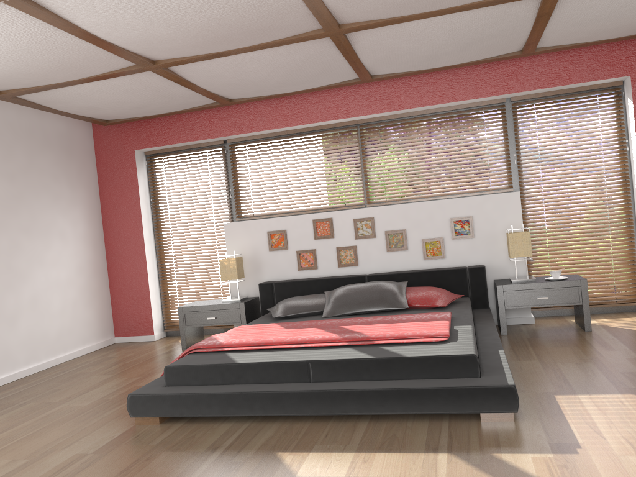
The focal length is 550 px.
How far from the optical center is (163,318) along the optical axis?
6255mm

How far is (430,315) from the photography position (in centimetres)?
395

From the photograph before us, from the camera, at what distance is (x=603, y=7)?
3.72 m

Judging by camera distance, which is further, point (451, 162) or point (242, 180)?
point (242, 180)

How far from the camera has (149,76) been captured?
435 cm

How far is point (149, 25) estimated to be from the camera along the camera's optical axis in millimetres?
3212

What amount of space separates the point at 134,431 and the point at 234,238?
108 inches

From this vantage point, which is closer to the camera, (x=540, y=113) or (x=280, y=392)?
(x=280, y=392)

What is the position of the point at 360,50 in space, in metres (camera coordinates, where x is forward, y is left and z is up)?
(4.20, -0.32, 1.43)

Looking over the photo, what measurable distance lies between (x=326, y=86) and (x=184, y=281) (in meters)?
2.66

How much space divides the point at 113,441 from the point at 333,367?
4.15ft

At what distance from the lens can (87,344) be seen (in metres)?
5.74

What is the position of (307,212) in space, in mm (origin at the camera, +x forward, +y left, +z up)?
(5735, 113, 268)

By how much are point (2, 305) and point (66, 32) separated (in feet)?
8.53

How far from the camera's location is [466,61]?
15.7ft

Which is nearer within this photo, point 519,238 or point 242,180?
point 519,238

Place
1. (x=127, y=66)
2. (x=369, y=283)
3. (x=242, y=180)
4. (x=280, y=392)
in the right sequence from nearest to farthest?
1. (x=280, y=392)
2. (x=127, y=66)
3. (x=369, y=283)
4. (x=242, y=180)

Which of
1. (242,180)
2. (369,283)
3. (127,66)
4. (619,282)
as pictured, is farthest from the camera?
(242,180)

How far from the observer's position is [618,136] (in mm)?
4985

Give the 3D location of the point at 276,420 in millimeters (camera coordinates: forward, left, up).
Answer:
(3097, 236, -1022)

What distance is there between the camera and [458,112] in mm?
5340

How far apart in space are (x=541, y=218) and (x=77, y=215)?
4.66 m

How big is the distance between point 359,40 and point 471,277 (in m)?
2.28
